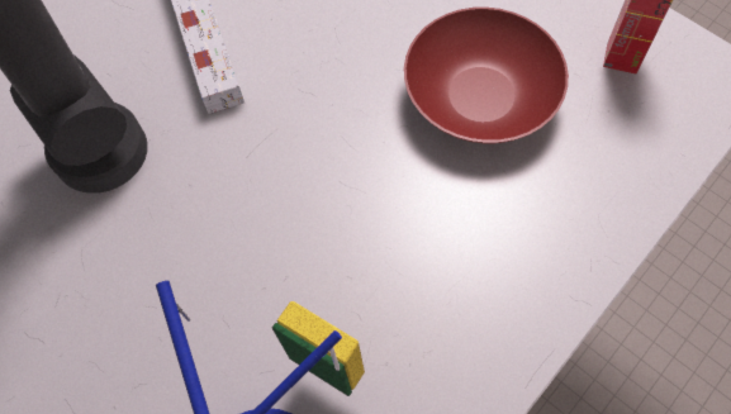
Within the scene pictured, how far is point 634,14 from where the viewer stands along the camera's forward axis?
2.586 ft

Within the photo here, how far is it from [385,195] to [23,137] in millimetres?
430

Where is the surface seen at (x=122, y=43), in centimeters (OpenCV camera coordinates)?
(-30.3, -20.4, 92.3)

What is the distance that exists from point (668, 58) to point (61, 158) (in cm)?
70.7

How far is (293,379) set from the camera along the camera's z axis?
20.07 inches

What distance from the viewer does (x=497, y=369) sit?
28.66 inches

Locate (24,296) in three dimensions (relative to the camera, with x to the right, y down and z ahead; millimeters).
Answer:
(-357, 94, 783)

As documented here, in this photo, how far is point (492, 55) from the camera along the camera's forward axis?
0.884m

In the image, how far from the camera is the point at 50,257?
801 mm

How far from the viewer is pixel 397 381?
0.727 meters

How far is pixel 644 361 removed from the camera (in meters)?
1.493

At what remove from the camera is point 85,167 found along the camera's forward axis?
2.649 ft

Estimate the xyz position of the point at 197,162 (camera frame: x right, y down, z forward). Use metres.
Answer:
(-0.193, -0.051, 0.845)

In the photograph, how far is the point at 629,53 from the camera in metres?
0.845
